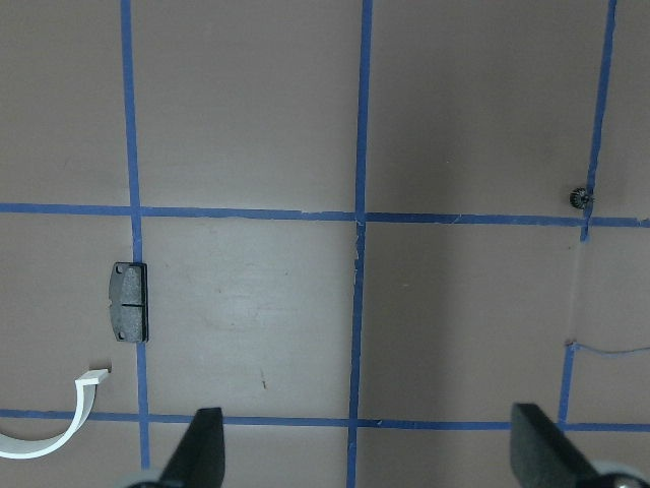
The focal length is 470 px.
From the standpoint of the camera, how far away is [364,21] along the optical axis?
468 millimetres

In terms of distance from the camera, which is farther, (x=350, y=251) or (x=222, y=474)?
(x=350, y=251)

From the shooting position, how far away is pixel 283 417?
541 millimetres

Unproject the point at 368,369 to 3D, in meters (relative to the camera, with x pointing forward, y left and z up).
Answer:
(0.530, -0.046, -0.139)

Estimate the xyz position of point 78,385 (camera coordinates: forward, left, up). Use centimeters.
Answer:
(50.8, 26.9, -15.1)

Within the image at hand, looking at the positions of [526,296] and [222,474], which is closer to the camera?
[222,474]

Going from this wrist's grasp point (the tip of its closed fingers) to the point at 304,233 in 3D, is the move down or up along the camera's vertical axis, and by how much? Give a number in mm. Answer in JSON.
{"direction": "up", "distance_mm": 71}

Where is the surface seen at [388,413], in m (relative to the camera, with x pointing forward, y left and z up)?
(0.540, -0.070, -0.192)

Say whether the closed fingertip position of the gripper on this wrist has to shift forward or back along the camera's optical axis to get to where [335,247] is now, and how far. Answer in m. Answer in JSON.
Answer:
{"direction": "forward", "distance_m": 0.347}

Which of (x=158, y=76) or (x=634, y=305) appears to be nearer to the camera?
(x=158, y=76)

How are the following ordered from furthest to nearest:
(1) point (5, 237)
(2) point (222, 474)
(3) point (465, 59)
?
1. (1) point (5, 237)
2. (3) point (465, 59)
3. (2) point (222, 474)

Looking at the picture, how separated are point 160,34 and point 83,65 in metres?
0.085

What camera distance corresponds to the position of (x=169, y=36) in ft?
1.542

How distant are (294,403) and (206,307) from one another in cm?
14.7

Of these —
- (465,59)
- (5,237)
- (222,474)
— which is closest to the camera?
(222,474)

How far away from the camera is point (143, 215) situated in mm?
501

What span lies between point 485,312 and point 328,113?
274 millimetres

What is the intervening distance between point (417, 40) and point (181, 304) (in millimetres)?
372

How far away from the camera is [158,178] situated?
49.4 centimetres

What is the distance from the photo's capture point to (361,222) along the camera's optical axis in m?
0.502

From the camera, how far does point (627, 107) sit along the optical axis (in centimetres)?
48.3

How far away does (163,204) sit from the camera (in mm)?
499

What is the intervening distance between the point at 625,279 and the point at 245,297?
1.365 ft

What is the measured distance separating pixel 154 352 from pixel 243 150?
245mm

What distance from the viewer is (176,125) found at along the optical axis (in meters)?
0.485

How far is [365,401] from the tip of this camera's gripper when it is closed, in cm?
39.6

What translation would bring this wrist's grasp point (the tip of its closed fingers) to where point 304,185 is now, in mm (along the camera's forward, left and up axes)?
(335, 37, 121)
